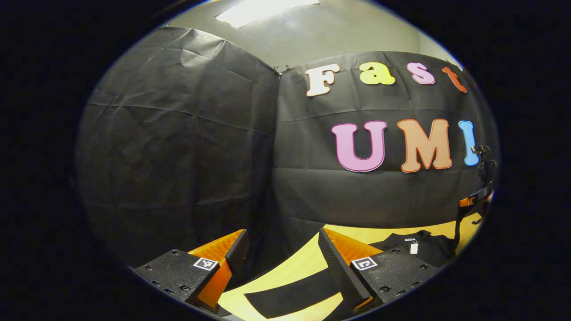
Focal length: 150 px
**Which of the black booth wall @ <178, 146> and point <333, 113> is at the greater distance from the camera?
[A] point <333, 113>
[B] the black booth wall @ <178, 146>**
A

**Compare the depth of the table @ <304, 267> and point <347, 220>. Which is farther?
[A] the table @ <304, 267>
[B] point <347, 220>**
B

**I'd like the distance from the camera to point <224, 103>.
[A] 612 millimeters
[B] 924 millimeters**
A

